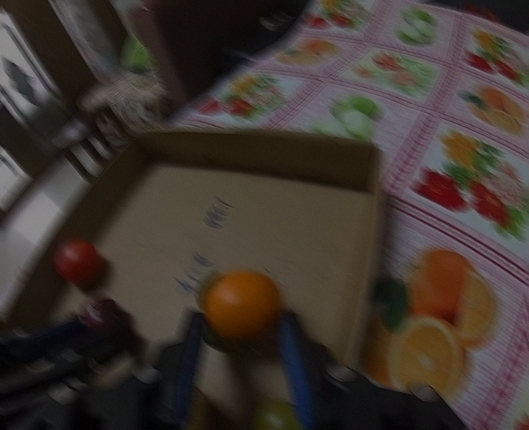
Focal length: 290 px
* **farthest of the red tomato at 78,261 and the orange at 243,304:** The red tomato.
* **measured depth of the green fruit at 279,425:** 9.3cm.
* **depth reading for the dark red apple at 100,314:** 13.6cm.
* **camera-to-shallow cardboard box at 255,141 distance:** 19.5cm.
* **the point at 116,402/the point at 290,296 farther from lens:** The point at 290,296.
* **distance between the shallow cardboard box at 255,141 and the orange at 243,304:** 12.2cm.
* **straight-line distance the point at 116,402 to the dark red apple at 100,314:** 9.7cm.
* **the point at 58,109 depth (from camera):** 223.3cm.
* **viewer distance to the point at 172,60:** 107.8cm.
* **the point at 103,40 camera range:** 231.1cm.
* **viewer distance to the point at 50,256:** 17.1cm.
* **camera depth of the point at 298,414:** 7.1cm.
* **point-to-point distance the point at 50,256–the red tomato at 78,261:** 3.7cm.
